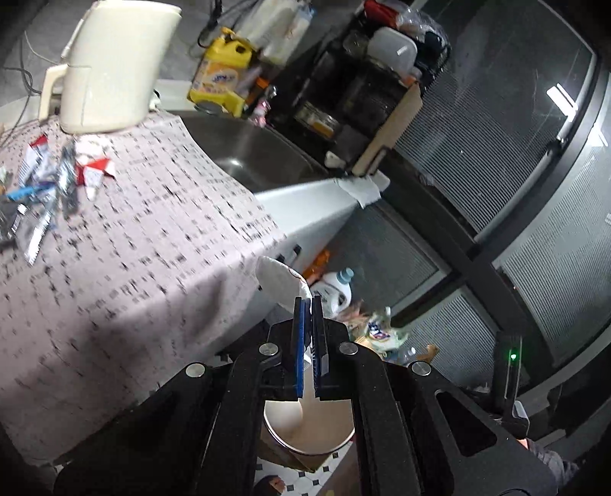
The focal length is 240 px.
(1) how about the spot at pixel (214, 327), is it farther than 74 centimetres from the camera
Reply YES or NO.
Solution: NO
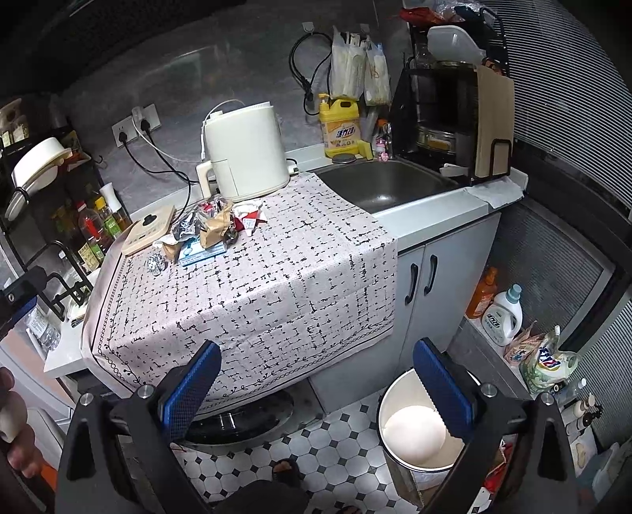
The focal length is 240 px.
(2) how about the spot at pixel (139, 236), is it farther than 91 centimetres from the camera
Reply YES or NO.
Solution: NO
